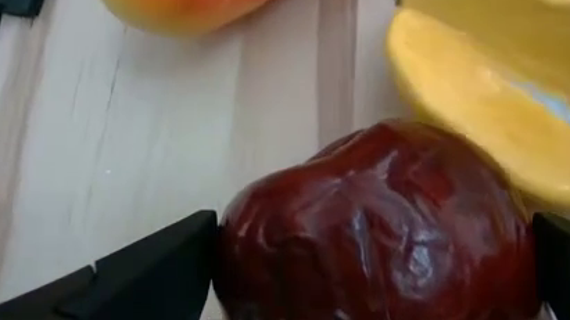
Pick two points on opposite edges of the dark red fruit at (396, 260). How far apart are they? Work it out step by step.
Actual span ≈ 6.6 cm
Endpoints: (217, 260), (534, 260)
Apparent span = 534 − 217 = 317 px
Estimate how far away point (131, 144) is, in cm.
15.4
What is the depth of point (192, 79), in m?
0.158
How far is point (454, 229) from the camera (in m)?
0.085
